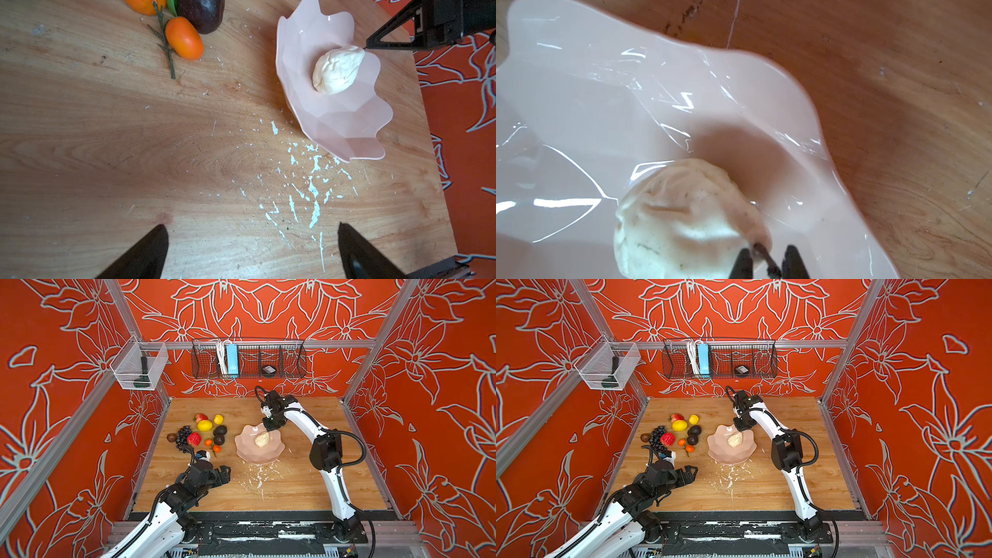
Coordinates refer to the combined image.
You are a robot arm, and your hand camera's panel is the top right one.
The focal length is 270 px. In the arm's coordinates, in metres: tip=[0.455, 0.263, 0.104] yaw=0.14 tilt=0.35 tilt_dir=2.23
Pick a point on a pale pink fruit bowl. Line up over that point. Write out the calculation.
Pale pink fruit bowl: pixel (558, 62)
Going straight down, the gripper lands at: (773, 226)
Gap right in the picture ≈ -0.103 m
Gap up in the picture ≈ 0.064 m
Picture right, in the arm's axes = (cos(yaw), sin(yaw)) = (cos(0.14), sin(0.14)) = (0.990, 0.140)
Picture up, in the arm's axes = (-sin(yaw), cos(yaw)) = (-0.140, 0.990)
Move = gap right × picture right + gap up × picture up = -0.103 × (0.990, 0.140) + 0.064 × (-0.140, 0.990) = (-0.111, 0.049) m
New position = tip + move = (0.455, 0.263) + (-0.111, 0.049) = (0.344, 0.312) m
Length of the move = √((-0.111)² + 0.049²) = 0.121 m
Lined up before the move (within 0.02 m)? 0.121 ≥ 0.02, so no
